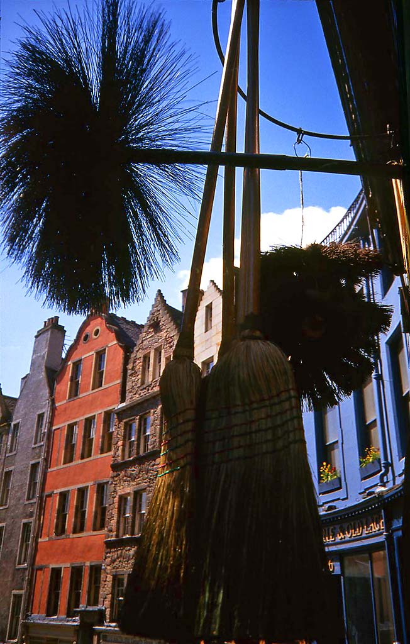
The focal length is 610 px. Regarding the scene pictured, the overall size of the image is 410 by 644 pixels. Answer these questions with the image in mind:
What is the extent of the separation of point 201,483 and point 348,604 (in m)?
9.35

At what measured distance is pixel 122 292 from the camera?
1851 mm

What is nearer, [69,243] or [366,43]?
[69,243]

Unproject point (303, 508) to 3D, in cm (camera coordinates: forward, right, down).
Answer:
(126, 20, 38)

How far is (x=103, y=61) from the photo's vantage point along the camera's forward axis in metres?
1.72

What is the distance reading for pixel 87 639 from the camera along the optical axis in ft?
53.5

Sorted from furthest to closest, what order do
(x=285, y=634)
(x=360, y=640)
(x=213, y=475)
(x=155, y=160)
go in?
(x=360, y=640) > (x=155, y=160) > (x=213, y=475) > (x=285, y=634)

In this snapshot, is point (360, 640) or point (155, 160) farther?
point (360, 640)

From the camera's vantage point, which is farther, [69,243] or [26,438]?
[26,438]

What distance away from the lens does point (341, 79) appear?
12.9 feet

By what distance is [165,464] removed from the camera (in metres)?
1.49

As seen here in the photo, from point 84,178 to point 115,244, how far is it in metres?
0.21

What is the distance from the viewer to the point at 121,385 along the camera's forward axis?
63.3 ft

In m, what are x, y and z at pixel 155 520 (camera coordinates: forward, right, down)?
(1.45, -0.12, 0.47)

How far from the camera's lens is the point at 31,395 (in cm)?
2305

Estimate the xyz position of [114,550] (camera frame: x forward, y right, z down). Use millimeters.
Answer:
(17125, -2525, 6396)

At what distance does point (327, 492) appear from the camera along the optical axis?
1072cm

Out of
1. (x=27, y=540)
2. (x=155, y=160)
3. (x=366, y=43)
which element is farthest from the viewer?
(x=27, y=540)

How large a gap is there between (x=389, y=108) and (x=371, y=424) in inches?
288

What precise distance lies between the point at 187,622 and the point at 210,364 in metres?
14.3

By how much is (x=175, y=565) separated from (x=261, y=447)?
1.01 feet

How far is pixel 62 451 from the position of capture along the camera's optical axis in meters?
20.8

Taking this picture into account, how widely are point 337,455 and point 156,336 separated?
333 inches
